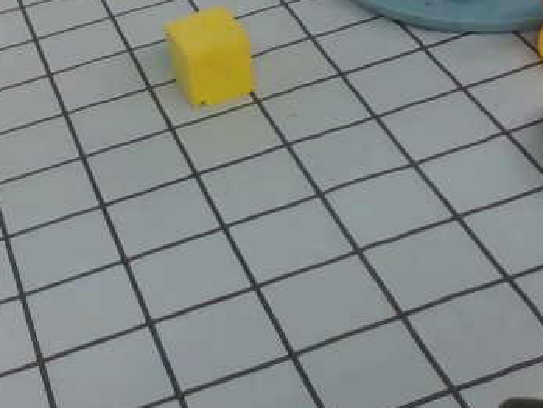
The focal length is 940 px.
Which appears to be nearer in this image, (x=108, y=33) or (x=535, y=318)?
(x=535, y=318)

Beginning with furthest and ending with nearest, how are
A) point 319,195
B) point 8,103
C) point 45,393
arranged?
point 8,103
point 319,195
point 45,393

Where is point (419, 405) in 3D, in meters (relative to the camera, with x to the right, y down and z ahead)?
(0.055, 0.075, 0.356)

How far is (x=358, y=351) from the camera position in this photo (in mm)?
376

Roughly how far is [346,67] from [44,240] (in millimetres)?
189

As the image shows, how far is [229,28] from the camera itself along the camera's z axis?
0.484 m

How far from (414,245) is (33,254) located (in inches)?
6.74

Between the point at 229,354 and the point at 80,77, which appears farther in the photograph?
the point at 80,77

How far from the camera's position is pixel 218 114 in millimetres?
493

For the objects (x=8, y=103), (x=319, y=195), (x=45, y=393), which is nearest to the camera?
(x=45, y=393)

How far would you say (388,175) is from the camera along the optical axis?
17.71 inches

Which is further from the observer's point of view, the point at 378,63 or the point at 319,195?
the point at 378,63

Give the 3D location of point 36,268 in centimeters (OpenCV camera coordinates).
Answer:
(-10.6, 2.9, 42.0)

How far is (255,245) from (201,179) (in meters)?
0.053

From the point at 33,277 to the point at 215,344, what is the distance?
0.306 feet

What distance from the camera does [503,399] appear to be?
0.356m

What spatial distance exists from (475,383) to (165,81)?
0.802ft

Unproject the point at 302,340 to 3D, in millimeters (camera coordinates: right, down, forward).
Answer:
(13, 55, 382)

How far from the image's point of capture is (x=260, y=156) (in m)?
0.466

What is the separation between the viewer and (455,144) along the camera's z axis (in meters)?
0.463

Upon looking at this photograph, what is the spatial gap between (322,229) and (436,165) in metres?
0.067

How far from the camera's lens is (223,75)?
1.600 feet

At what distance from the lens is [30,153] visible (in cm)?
48.1
